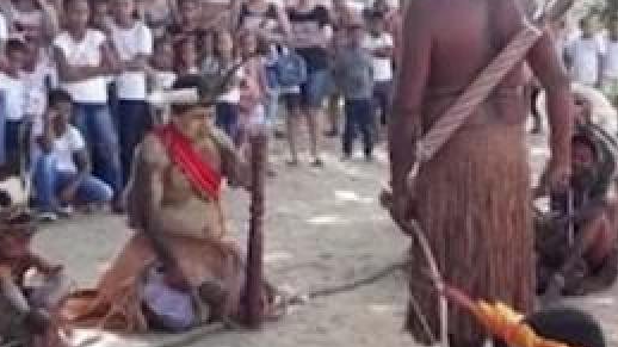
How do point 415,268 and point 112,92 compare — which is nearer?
point 415,268

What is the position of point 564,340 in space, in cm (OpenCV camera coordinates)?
(59, 38, 325)

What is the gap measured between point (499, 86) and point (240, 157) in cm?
245

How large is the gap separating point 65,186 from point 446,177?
625cm

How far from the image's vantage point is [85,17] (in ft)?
36.9

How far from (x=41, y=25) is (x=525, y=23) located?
6.74 meters

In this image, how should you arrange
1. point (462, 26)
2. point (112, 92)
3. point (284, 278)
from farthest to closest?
point (112, 92), point (284, 278), point (462, 26)

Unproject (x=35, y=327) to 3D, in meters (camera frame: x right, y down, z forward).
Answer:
(-1.28, 0.72, 6.52)

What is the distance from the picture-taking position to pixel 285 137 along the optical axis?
15.7 metres

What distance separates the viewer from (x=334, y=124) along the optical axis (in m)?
16.9

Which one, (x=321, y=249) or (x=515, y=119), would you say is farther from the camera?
(x=321, y=249)

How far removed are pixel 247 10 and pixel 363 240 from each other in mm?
4430

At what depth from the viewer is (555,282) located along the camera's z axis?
815cm

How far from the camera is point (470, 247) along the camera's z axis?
5.30 metres

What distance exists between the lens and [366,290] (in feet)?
27.3

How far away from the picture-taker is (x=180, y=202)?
23.7ft

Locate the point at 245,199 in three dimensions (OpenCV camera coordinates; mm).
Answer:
(-536, 221, 11802)

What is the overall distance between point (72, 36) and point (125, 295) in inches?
170

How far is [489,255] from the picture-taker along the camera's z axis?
5.31 metres

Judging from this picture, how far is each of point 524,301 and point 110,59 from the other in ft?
21.6

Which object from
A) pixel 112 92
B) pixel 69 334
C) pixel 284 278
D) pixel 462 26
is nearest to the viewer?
pixel 462 26

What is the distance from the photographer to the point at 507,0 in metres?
5.34

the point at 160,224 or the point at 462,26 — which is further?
the point at 160,224
